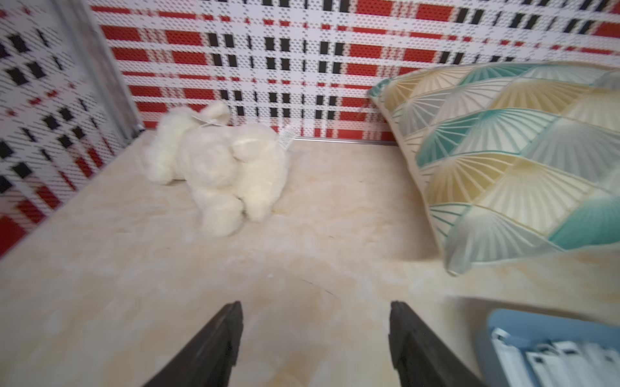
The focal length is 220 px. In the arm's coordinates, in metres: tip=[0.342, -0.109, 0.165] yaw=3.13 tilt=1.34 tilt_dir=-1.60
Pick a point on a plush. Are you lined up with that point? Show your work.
Plush: pixel (231, 162)
Where the gripper would land if lowered straight down: below the image
Error right in the image ≈ -0.093 m
Error up in the image ≈ 0.180 m
Image right, in the arm's axes = (cos(yaw), sin(yaw)) = (cos(3.13), sin(3.13)) = (-1.000, 0.012)
Image up, in the arm's axes = (-sin(yaw), cos(yaw)) = (-0.012, -1.000)
Move = error right × image right + error up × image up = -0.093 × (-1.000, 0.012) + 0.180 × (-0.012, -1.000) = (0.091, -0.181) m
Goal = tip + move = (0.342, -0.109) + (0.091, -0.181) = (0.433, -0.290) m
Length of the move = √(0.091² + (-0.181)²) = 0.203 m
Lined up (within 0.02 m)? 0.203 ≥ 0.02, so no
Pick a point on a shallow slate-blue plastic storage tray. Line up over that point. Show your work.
Shallow slate-blue plastic storage tray: pixel (532, 328)
Where the gripper would land if lowered straight down: below the image
Error right in the image ≈ 0.241 m
Error up in the image ≈ 0.046 m
Image right, in the arm's axes = (cos(yaw), sin(yaw)) = (cos(3.13), sin(3.13)) = (-1.000, 0.012)
Image up, in the arm's axes = (-sin(yaw), cos(yaw)) = (-0.012, -1.000)
Move = error right × image right + error up × image up = 0.241 × (-1.000, 0.012) + 0.046 × (-0.012, -1.000) = (-0.242, -0.043) m
Goal = tip + move = (0.342, -0.109) + (-0.242, -0.043) = (0.100, -0.152) m
Length of the move = √((-0.242)² + (-0.043)²) = 0.246 m
Lined up already (within 0.02 m)? 0.246 ≥ 0.02, so no
